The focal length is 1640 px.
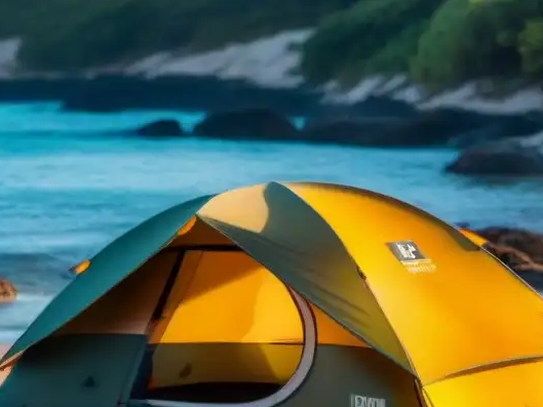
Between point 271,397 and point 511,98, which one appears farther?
point 511,98

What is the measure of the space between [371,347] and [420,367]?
27 cm

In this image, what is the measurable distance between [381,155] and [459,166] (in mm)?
11654

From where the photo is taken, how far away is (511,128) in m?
49.2

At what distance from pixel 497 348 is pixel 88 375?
209 centimetres

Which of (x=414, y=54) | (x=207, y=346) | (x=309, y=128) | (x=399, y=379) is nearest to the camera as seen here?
(x=399, y=379)

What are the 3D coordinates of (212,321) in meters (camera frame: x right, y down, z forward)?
(-0.33, 0.67, 9.26)

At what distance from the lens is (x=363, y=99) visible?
68294mm

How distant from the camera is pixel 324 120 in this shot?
56.3 m

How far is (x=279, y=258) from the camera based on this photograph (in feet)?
26.4

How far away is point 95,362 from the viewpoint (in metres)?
8.44

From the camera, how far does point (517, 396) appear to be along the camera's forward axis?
26.5 feet

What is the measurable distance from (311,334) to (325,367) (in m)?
0.18

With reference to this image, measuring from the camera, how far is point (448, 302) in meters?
8.17

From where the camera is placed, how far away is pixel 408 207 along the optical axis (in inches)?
347

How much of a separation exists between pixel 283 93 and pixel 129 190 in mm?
30224

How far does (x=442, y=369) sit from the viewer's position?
306 inches

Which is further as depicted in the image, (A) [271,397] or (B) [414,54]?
(B) [414,54]

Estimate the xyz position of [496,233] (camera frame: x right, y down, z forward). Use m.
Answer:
(2.55, 0.34, 18.62)

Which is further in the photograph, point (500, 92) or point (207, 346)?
point (500, 92)

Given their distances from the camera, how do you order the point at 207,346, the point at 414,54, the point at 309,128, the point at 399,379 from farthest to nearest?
the point at 414,54 > the point at 309,128 > the point at 207,346 > the point at 399,379

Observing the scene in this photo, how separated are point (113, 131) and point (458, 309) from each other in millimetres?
67256

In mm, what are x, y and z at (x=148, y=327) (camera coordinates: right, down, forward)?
(-649, 654, 8627)
